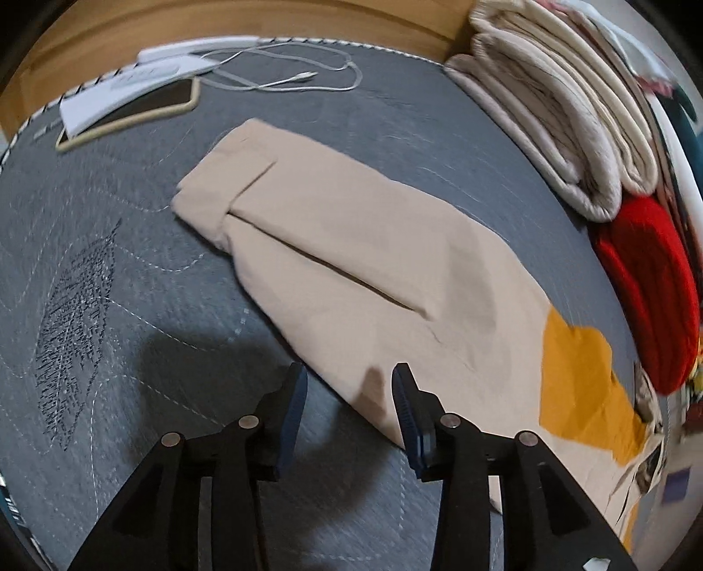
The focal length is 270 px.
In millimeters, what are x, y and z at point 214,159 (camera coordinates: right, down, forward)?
(-89, -90, 146)

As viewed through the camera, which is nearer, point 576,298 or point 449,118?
point 576,298

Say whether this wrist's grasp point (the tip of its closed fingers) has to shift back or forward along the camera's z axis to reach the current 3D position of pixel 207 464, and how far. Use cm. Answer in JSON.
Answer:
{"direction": "back", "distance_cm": 7.0}

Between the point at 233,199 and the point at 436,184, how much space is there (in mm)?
180

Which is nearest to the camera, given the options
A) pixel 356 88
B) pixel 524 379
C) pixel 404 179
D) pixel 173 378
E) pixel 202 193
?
pixel 173 378

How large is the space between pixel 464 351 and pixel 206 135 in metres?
0.241

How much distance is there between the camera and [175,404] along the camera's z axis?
105 millimetres

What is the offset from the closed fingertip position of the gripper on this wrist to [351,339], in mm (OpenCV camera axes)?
(1, -12, 7)

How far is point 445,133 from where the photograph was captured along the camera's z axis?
29.2cm

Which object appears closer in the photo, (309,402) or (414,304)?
(309,402)

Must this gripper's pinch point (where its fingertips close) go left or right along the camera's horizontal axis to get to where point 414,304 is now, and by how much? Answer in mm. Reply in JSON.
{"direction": "right", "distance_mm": 38}

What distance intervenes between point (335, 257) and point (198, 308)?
7.9cm

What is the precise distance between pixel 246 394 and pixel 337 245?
0.093 metres

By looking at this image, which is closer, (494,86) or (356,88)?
(356,88)

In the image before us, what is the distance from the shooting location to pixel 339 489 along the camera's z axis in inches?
4.49

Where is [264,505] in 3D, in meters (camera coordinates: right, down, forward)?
(-0.042, 0.104, 0.099)

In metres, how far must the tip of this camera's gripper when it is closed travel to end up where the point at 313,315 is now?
0.031

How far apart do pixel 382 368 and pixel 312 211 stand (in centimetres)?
9.7

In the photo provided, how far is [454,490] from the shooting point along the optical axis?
0.154 ft

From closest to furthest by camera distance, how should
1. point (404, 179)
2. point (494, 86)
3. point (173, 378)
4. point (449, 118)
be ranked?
point (173, 378), point (404, 179), point (449, 118), point (494, 86)

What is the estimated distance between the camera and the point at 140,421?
94 millimetres

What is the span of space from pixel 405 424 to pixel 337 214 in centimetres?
12.2

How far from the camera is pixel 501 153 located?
35.8cm

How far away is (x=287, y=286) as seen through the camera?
0.446ft

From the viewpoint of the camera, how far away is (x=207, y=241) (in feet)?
0.459

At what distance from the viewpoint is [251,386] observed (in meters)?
0.123

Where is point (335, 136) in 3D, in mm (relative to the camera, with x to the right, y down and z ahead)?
(-12, -138, 205)
